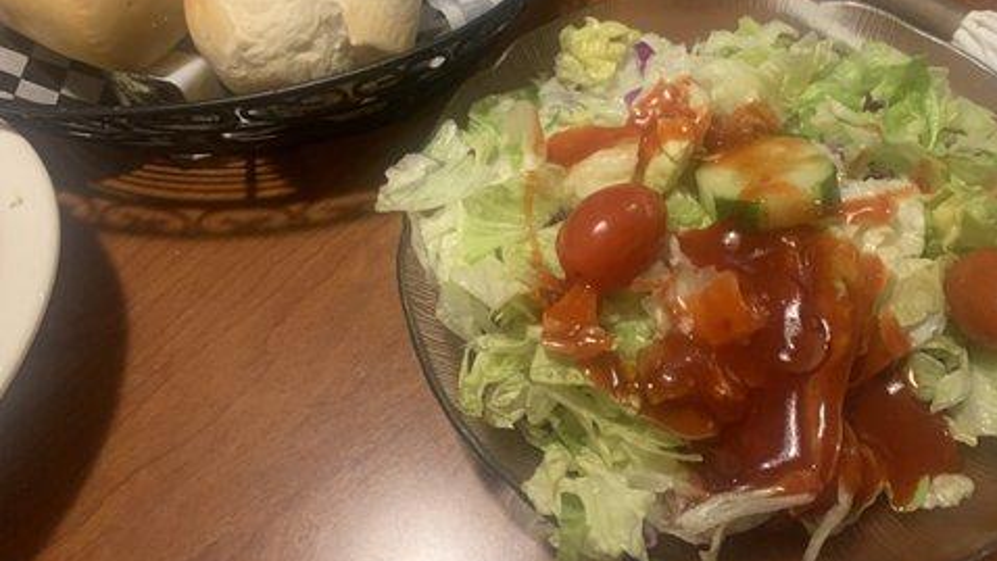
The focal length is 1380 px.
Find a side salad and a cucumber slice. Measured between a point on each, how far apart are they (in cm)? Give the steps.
Side salad: pixel (735, 282), depth ≈ 37.4 cm
Cucumber slice: pixel (770, 184), depth ≈ 38.8 cm
Gap across the image ≈ 2.9 cm
Depth gap = 38.8 − 37.4 = 1.4 cm
Distance = √(gap across the image² + depth gap²) = √(2.9² + 1.4²) = 3.2 cm
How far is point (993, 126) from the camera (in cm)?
44.2
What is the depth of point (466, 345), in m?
0.398
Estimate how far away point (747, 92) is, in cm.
42.9
